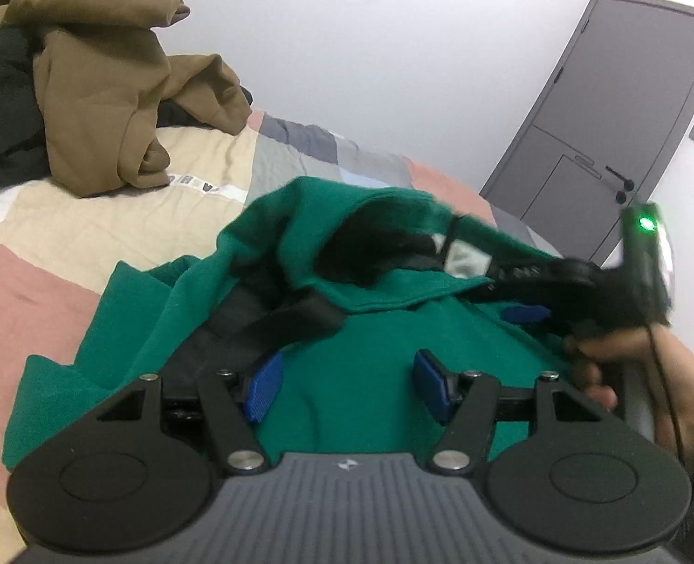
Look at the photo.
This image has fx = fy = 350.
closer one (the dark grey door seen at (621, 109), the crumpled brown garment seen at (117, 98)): the crumpled brown garment
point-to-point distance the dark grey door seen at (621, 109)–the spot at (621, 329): 1.682 m
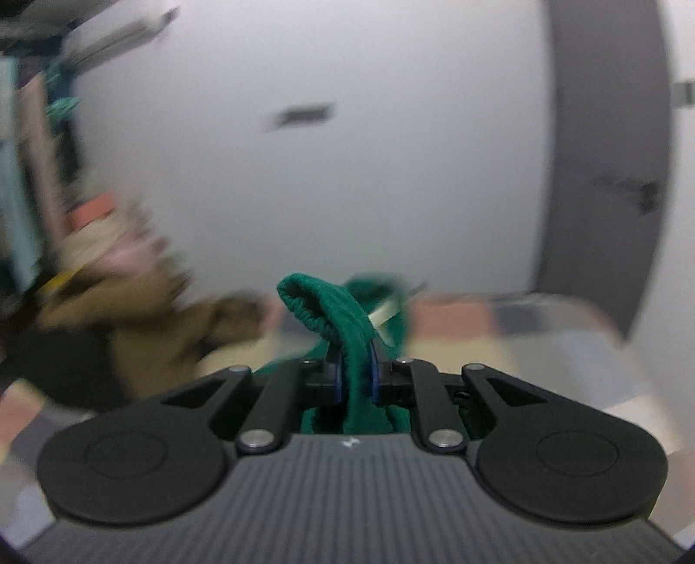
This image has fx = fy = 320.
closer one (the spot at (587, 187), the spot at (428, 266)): the spot at (587, 187)
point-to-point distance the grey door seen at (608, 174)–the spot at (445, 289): 1.162 m
